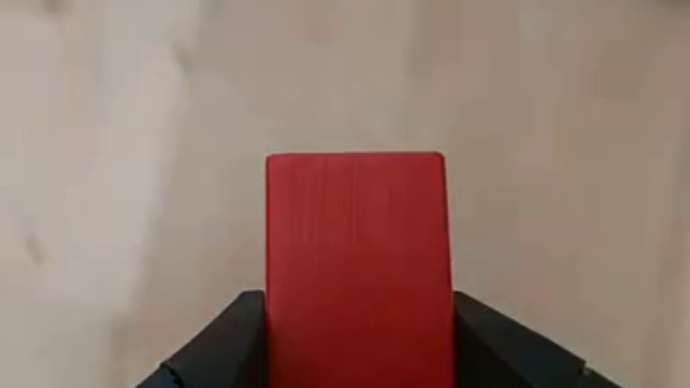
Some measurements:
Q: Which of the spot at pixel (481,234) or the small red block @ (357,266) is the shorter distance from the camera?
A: small red block @ (357,266)
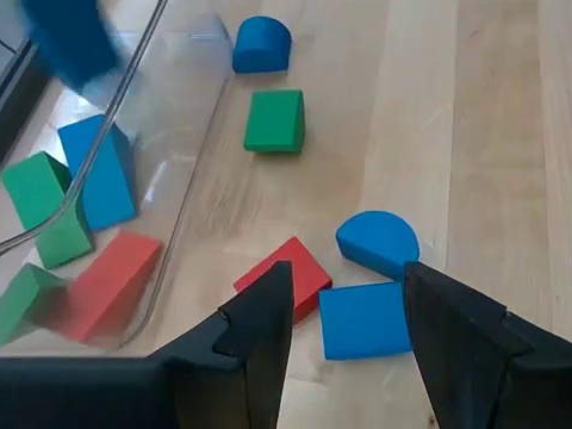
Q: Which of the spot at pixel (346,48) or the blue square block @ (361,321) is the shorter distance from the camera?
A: blue square block @ (361,321)
